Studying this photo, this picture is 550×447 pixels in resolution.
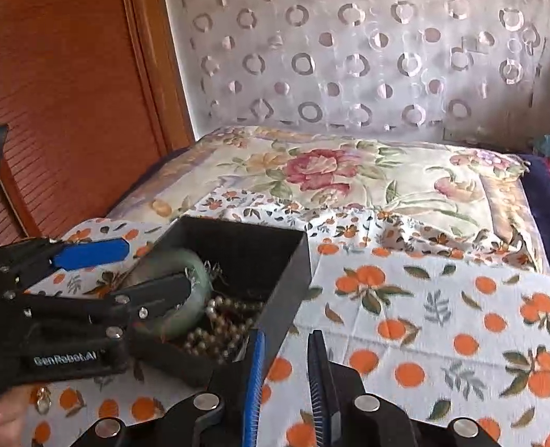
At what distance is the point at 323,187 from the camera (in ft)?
3.188

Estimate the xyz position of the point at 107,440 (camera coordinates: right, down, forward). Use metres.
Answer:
(-0.040, 0.049, 0.055)

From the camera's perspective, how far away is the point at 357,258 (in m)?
0.297

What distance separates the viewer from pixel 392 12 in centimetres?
144.8

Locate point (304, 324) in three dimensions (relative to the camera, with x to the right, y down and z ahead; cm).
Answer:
(2.3, 8.0, 24.4)

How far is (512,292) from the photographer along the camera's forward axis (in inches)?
8.93

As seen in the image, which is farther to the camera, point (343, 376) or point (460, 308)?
point (460, 308)

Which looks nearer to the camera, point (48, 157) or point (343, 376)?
point (343, 376)

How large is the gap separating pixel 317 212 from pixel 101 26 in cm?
102.7

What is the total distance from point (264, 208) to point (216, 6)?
66.43 inches

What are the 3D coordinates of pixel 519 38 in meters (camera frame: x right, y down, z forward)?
(1.332, -1.102, 1.186)

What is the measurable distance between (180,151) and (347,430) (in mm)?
1389

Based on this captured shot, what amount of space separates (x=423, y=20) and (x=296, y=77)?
86.7cm

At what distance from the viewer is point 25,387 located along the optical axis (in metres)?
0.213

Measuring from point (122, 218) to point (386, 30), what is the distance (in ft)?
5.457

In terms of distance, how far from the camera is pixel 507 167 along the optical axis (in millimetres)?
954

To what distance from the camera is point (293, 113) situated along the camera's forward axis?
2.040 m

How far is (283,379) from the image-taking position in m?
0.206

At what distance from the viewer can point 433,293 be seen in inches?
9.70

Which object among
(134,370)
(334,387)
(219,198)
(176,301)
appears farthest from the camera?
(219,198)

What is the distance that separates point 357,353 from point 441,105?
1.899 m

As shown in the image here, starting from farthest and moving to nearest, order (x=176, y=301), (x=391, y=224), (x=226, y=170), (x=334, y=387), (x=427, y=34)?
(x=427, y=34)
(x=226, y=170)
(x=391, y=224)
(x=176, y=301)
(x=334, y=387)

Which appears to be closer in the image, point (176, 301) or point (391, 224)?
point (176, 301)
